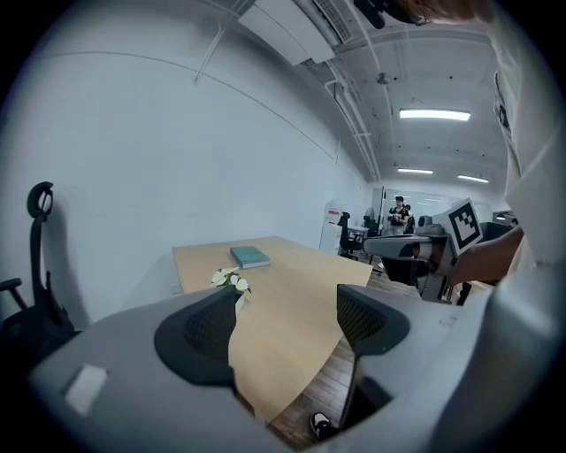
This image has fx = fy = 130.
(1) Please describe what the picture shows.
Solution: The picture shows a gripper's view of a light wooden table holding a book and white flowers, in a white-walled office with black chairs and people nearby.
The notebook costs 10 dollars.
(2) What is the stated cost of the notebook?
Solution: The stated cost of the notebook is 10 dollars.
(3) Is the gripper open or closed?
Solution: The gripper is open.
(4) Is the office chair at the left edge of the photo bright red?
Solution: No, it is black.
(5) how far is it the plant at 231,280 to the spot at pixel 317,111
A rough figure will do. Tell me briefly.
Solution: ~2.5 metres
